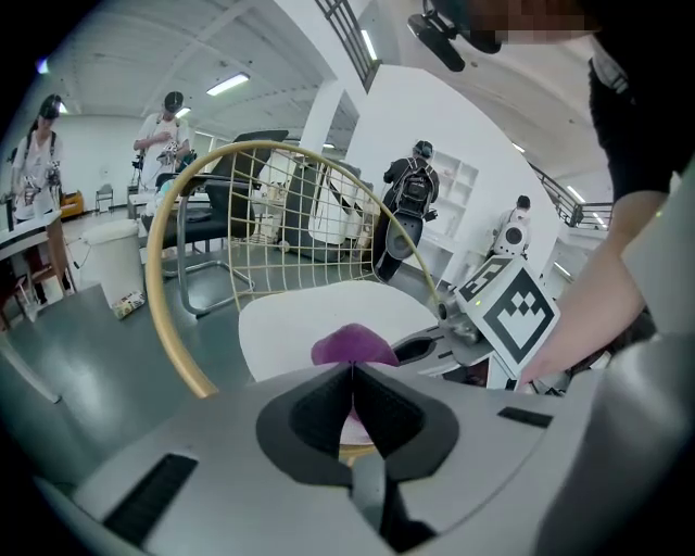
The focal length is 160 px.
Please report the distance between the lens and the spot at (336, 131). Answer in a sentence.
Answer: It's about 3.20 m away.
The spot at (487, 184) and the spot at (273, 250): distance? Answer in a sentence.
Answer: It comes to 3.06 m.
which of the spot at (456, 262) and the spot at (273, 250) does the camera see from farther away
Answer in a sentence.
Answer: The spot at (456, 262) is farther.
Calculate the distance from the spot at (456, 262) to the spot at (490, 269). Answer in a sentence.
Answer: It's about 2.61 m.
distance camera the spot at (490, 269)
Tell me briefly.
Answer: Roughly 0.12 m.
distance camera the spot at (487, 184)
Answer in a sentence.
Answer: The depth is 1.80 m.
